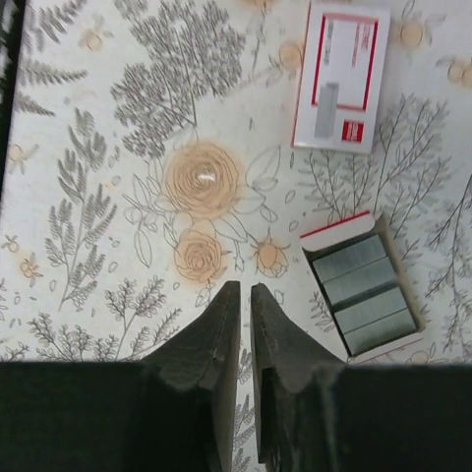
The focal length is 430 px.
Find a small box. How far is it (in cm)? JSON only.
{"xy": [348, 29], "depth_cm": 20.0}
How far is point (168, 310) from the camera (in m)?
0.237
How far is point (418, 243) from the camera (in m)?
0.224
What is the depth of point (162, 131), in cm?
22.4
